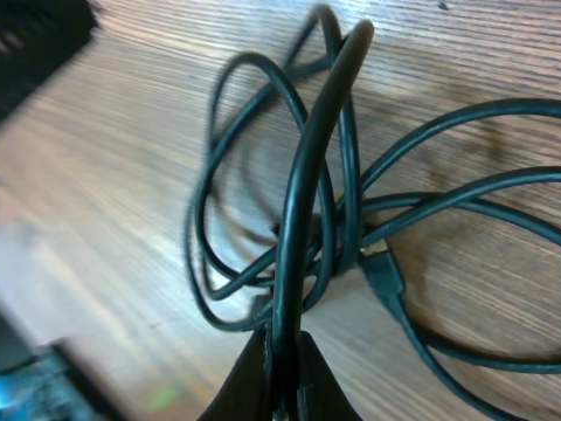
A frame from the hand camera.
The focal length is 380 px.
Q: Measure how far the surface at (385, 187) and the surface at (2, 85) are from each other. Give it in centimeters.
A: 15.9 cm
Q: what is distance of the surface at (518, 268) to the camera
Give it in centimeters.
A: 15.7 cm
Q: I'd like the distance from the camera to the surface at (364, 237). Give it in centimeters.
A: 18.5 cm
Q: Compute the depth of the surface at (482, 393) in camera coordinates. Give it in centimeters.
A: 17.5 cm
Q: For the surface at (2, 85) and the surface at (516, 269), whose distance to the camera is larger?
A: The surface at (516, 269)
